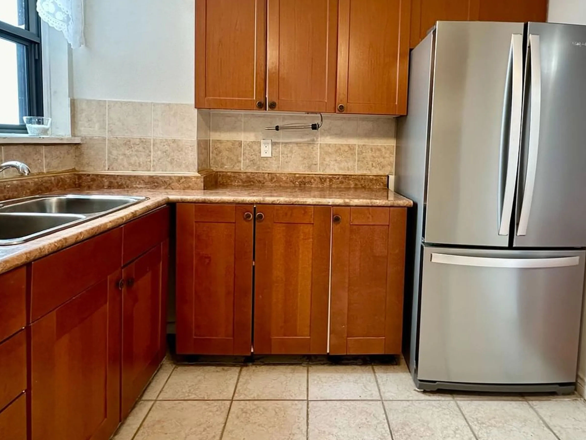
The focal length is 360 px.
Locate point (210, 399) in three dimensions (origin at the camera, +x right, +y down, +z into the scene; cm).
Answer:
(-37, 82, 189)

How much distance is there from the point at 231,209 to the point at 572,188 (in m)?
1.68

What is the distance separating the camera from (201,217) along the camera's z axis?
197 centimetres

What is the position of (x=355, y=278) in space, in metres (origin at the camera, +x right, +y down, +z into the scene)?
(0.35, 0.30, 1.98)

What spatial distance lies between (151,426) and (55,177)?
4.39ft

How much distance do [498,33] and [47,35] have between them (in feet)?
7.97

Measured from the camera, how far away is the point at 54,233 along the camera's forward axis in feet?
4.02

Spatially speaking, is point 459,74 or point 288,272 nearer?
point 459,74

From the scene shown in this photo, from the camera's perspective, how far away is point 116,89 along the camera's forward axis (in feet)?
7.11

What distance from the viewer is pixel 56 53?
211cm

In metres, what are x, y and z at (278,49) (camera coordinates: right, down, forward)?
(-0.08, -1.00, 1.99)

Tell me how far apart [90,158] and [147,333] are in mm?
1101

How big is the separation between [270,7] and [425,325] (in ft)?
6.19

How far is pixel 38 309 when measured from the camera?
1.10m

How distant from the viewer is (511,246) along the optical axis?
1667 millimetres

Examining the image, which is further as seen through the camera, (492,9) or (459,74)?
(492,9)

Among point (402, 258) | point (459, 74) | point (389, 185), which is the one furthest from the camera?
point (389, 185)

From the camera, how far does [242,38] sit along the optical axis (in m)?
1.99

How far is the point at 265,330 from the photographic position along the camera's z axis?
2080 mm

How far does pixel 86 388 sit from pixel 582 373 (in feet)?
7.23

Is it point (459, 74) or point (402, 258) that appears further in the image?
point (402, 258)

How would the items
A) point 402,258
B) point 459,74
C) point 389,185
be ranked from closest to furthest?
point 459,74, point 402,258, point 389,185

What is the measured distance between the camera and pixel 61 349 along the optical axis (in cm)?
123
